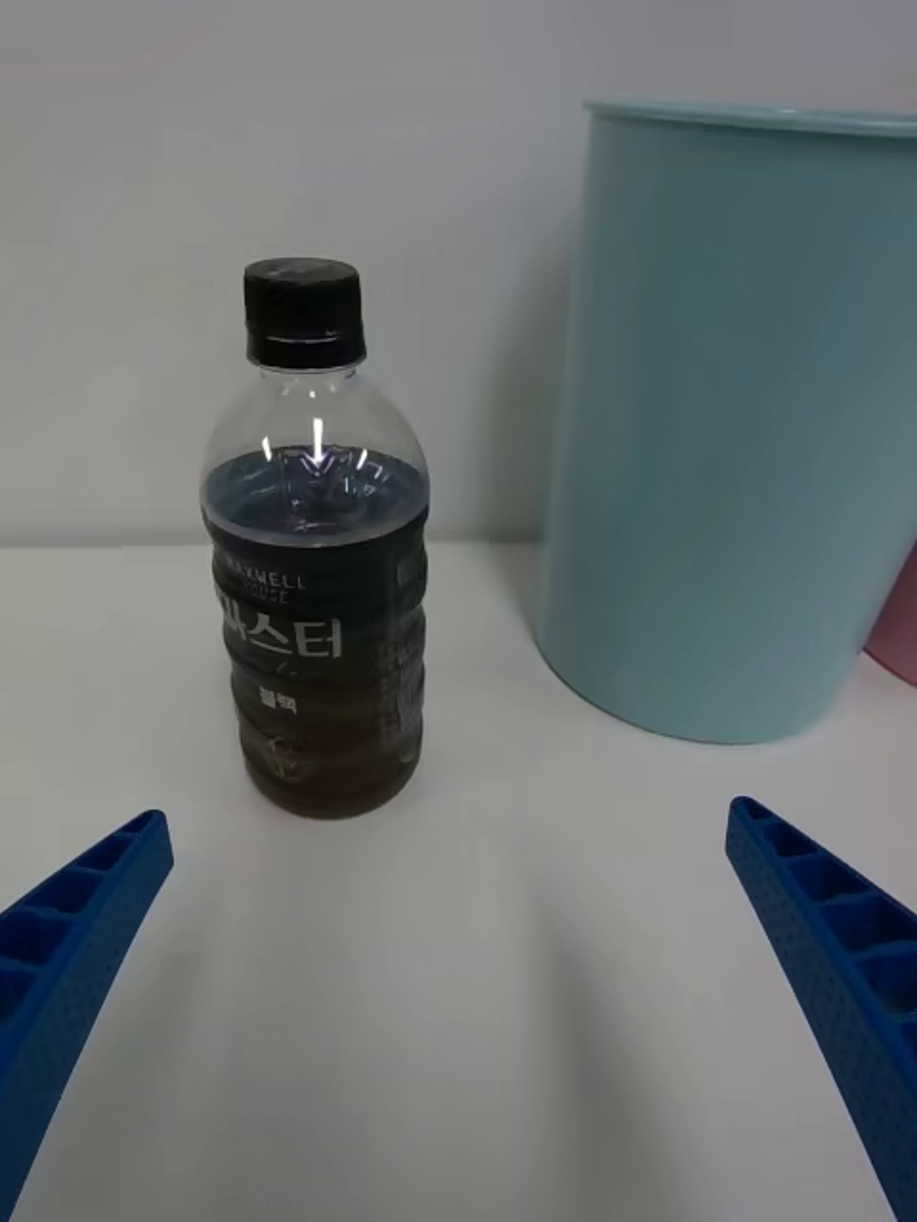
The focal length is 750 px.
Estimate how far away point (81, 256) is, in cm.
35.1
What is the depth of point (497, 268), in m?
0.370
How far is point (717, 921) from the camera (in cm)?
24.4
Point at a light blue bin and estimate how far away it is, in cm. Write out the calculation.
Position in the image: (738, 411)
Edges: (709, 743), (773, 111)
Size in pixels = sqrt((773 - 709)**2 + (743 - 111)**2) = 635 px
Actual size ~ 22.6 cm
Distance from the camera = focal length * actual size / size in pixels = 750 * 22.6 / 635 = 26.7 cm
